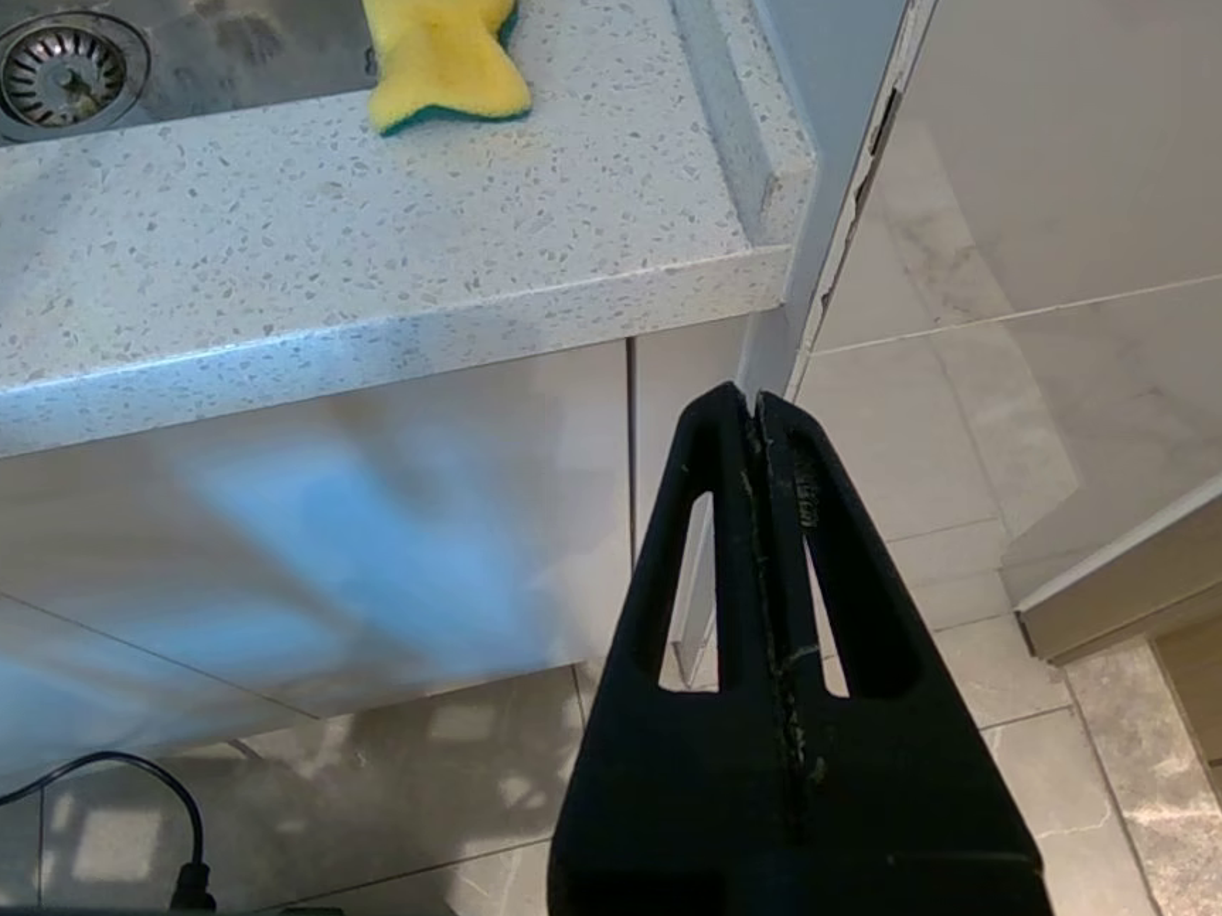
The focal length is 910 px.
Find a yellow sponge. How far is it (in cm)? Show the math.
Position in the image: (441, 36)
Endpoints: (372, 38), (506, 27)
Apparent span = √((506 - 372)² + (38 - 27)²) = 134 px
Physical span ≈ 4.8 cm
Distance = focal length × physical span / apparent span = 910 × 4.8 / 134 = 32.6 cm
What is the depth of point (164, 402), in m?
0.29
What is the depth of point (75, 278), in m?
0.29
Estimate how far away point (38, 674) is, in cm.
62.7
